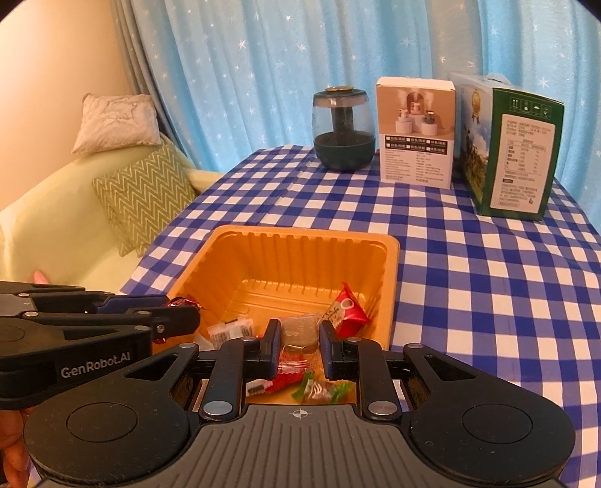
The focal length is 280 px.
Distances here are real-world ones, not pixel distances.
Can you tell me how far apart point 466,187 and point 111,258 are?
1304mm

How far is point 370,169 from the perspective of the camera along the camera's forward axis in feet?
1.744

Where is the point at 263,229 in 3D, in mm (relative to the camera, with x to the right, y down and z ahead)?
(-41, -36, 321)

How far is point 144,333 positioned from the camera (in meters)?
0.100

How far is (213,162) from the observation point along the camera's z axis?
1243 millimetres

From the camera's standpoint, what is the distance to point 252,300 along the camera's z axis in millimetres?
328

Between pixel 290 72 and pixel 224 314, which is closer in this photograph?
pixel 224 314

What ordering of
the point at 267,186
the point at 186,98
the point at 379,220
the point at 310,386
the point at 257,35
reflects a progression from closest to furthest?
the point at 310,386 → the point at 379,220 → the point at 267,186 → the point at 257,35 → the point at 186,98

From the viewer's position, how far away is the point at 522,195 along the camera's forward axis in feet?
1.057

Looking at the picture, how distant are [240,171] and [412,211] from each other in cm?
40.6

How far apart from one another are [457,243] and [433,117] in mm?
212

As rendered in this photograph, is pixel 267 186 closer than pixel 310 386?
No

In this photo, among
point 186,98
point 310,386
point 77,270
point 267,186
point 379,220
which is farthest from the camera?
point 186,98

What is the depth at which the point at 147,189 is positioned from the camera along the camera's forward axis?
3.372 feet

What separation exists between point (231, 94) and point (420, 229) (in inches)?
37.49

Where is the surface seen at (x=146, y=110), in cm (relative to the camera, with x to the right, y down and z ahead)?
(-74.0, -72.5, 107.2)

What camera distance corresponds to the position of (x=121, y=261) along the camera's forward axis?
1.028 m

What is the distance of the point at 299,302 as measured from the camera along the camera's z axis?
314mm

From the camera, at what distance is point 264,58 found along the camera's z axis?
76.2 cm

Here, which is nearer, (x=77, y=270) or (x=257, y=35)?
(x=257, y=35)

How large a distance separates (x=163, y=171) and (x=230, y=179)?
26.05 inches

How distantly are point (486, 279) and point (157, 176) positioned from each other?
119.2cm

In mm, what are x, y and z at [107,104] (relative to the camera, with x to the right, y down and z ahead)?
(-944, -767, 983)
